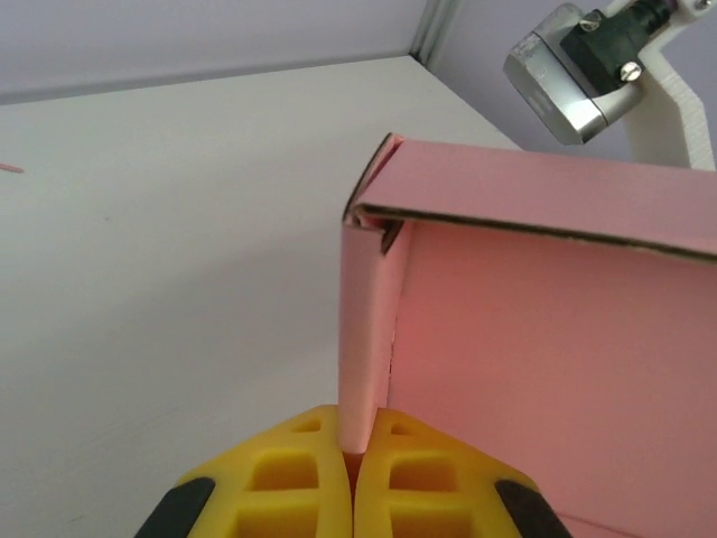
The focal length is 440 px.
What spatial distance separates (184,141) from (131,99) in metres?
0.082

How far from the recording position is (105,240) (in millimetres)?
342

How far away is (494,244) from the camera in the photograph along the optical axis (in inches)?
3.85

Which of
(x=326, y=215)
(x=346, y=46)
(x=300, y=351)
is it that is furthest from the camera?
(x=346, y=46)

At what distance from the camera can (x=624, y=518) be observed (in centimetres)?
12.6

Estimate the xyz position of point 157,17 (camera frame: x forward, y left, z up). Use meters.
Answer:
(0.472, 0.214, 0.273)

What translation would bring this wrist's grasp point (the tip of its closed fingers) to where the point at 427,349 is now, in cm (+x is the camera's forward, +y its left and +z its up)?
(1.8, -1.6, 1.4)

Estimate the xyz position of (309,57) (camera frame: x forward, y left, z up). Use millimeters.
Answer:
(630, 65, 304)

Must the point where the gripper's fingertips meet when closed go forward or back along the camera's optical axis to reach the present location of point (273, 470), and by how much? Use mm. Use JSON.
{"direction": "back", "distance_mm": 22}

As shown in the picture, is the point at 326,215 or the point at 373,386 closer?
the point at 373,386

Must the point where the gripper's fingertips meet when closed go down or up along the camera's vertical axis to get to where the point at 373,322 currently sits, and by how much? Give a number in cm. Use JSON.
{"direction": "up", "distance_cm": 2.7}

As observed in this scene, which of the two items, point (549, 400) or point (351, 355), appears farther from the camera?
point (549, 400)

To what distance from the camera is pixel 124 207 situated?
0.366m

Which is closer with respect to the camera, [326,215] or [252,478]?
[252,478]

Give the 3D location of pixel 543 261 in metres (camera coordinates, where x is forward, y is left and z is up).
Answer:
(0.097, -0.042, 0.002)

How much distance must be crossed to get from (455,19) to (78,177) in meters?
0.597

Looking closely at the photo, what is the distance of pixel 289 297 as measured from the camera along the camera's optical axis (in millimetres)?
355

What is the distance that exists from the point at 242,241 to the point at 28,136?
0.702 ft

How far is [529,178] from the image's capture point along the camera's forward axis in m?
0.067

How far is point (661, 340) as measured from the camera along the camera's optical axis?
0.328 feet

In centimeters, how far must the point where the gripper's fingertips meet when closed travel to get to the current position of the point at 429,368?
2.8

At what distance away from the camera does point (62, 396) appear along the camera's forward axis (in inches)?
10.47

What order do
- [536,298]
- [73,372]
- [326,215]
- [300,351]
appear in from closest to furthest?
1. [536,298]
2. [73,372]
3. [300,351]
4. [326,215]

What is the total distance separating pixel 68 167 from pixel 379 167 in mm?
404

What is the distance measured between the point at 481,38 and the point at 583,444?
69.2cm

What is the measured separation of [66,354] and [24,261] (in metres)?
0.085

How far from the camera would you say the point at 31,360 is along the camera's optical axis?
0.274 m
